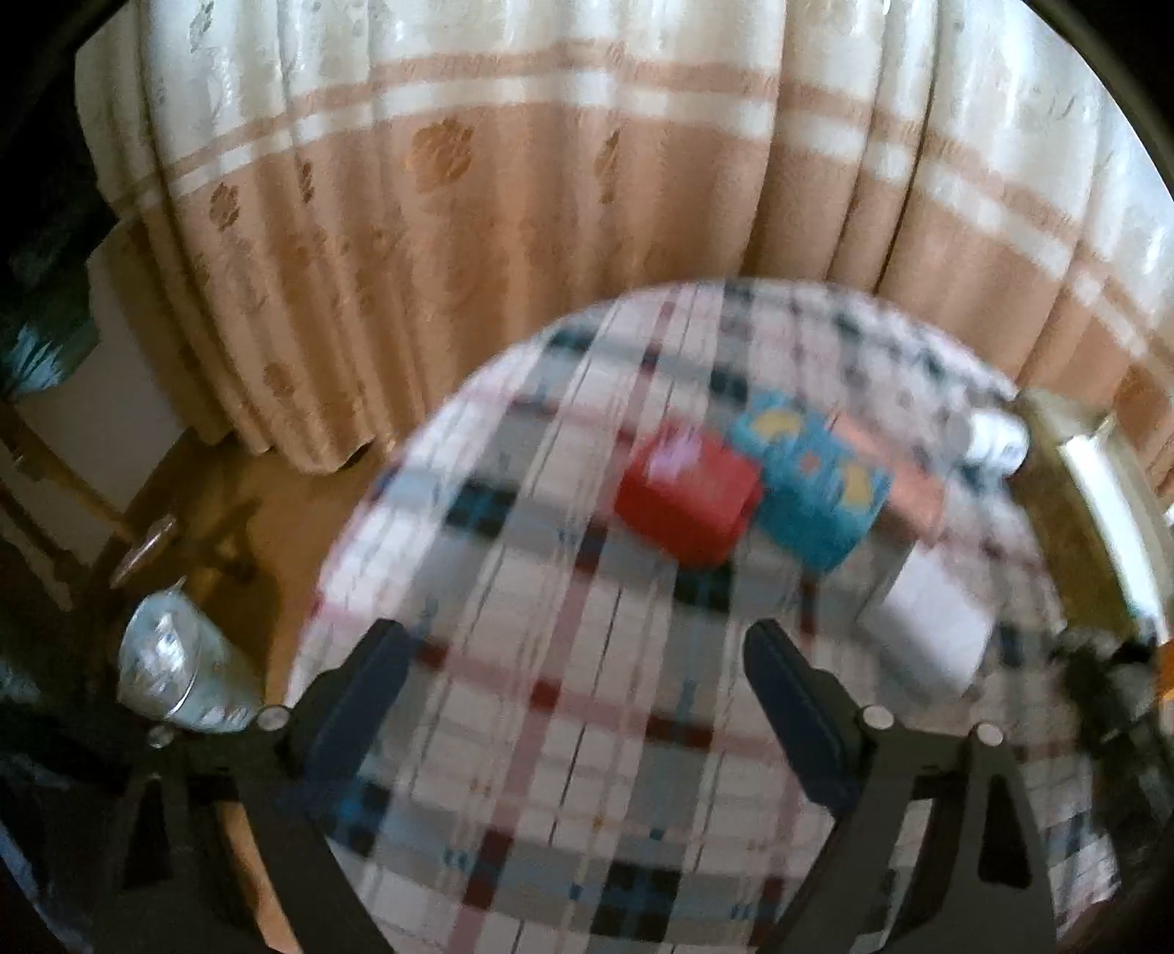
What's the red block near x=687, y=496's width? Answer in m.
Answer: about 0.044m
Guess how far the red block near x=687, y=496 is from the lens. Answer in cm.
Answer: about 13.4cm
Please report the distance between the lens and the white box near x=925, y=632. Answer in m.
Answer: about 0.115m
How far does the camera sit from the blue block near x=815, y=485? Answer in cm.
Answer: about 13.9cm
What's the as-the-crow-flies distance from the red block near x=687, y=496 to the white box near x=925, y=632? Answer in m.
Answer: about 0.100m
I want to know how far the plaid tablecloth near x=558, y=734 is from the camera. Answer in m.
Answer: about 0.114m
